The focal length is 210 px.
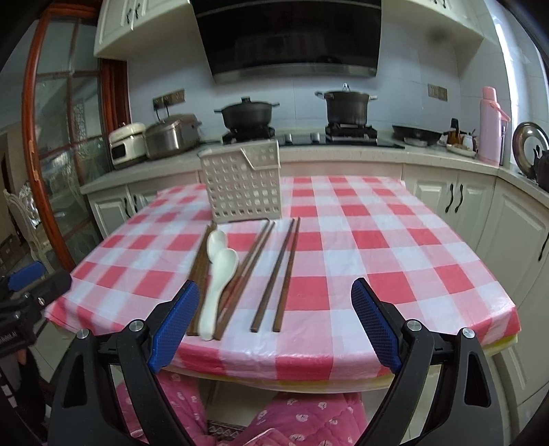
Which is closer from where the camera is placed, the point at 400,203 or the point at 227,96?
the point at 400,203

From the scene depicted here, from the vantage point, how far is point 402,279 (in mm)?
243

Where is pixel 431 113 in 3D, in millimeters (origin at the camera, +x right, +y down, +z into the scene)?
(1017, -746, 957)

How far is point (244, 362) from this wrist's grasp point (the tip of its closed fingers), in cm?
11.5

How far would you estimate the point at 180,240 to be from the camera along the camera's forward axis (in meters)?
0.383

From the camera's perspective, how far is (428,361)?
4.8 cm

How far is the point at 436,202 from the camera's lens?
68.7cm

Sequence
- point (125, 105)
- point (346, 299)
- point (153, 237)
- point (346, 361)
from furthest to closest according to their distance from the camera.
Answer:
point (125, 105)
point (153, 237)
point (346, 299)
point (346, 361)

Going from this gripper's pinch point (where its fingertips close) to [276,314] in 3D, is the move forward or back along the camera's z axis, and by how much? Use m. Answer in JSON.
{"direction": "forward", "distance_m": 0.092}

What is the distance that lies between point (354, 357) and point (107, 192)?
1135 millimetres

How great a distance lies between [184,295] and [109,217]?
1128 mm

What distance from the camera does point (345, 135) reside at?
0.802 m

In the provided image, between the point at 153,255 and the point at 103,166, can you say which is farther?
the point at 103,166

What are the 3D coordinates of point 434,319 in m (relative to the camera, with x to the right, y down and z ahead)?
(0.183, 0.107, 0.175)

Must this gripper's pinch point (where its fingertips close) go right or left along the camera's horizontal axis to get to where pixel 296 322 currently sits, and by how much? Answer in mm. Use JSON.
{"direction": "right", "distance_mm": 21}

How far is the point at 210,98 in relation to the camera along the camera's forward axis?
1.081 metres

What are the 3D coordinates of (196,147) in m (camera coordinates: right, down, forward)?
(-0.435, -0.438, 1.052)

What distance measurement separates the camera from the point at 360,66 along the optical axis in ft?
2.692

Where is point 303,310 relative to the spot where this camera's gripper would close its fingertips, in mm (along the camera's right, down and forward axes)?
(30, 58, 95)

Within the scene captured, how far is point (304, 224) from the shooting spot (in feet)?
1.305

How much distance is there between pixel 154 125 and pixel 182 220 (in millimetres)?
732

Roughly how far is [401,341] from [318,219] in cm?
35.7

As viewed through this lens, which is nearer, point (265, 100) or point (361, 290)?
point (361, 290)

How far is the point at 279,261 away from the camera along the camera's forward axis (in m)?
0.306

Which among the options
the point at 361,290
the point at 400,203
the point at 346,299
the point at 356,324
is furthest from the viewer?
the point at 400,203

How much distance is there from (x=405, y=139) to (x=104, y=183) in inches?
57.56

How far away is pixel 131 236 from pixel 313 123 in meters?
1.094
